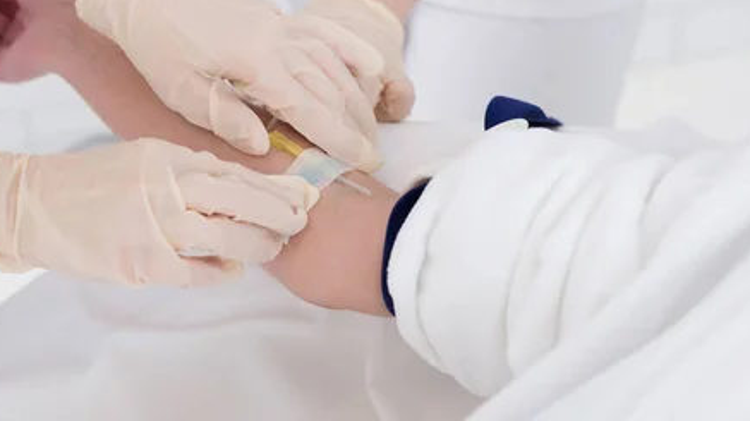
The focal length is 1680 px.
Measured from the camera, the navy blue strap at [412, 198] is 37.2 in away.
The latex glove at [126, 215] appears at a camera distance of 36.0 in.
